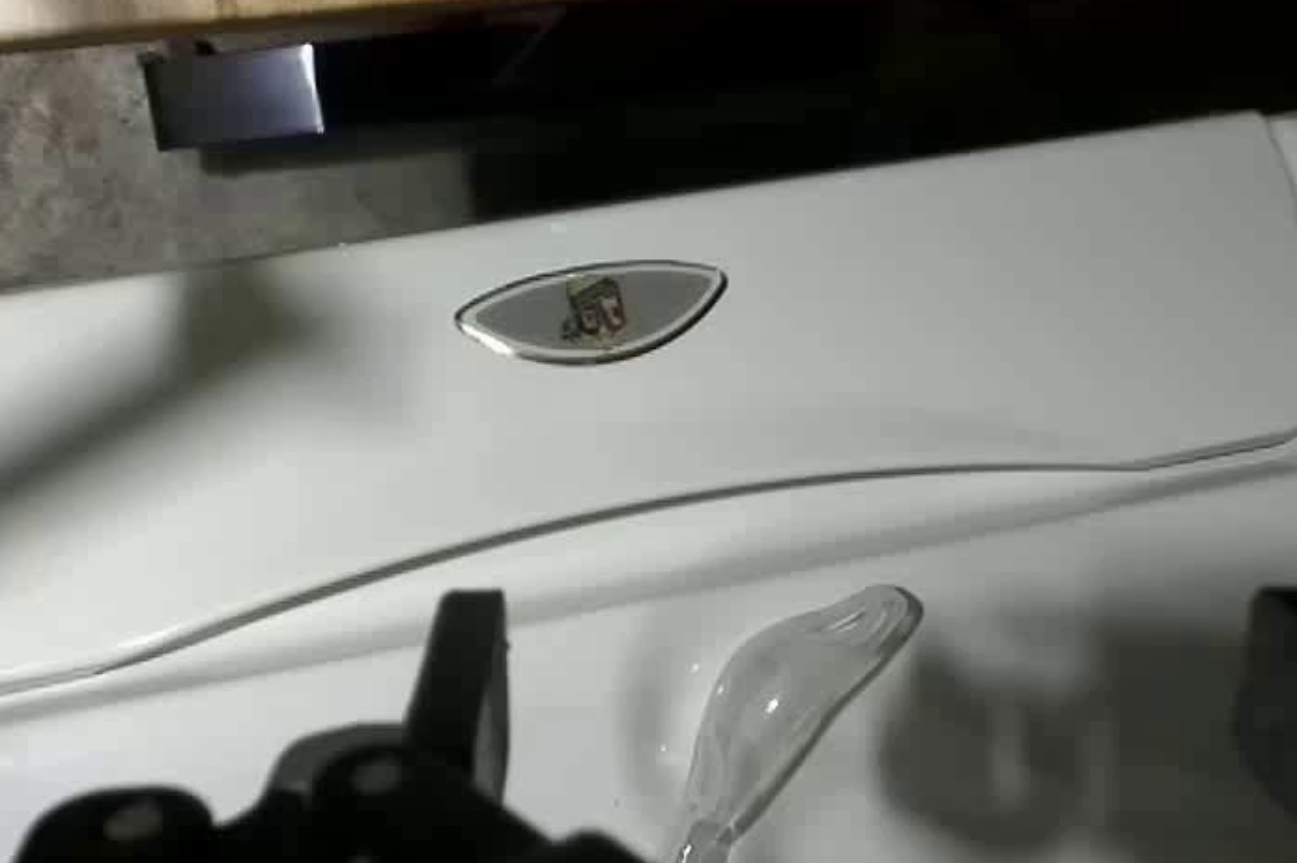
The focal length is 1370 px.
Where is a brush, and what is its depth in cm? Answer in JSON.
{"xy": [793, 703], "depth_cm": 46.1}
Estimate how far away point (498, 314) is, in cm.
47.8
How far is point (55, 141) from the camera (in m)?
1.259
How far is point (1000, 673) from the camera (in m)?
0.478
